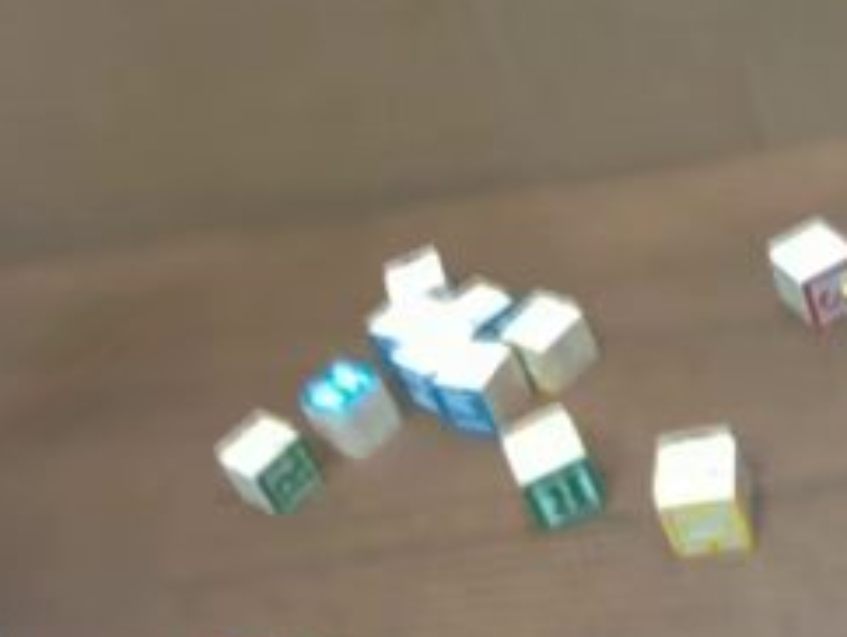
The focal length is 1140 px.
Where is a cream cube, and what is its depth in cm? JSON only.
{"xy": [547, 334], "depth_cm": 52.7}
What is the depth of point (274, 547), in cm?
51.0
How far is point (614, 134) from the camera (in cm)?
68.6
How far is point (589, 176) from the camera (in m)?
0.706
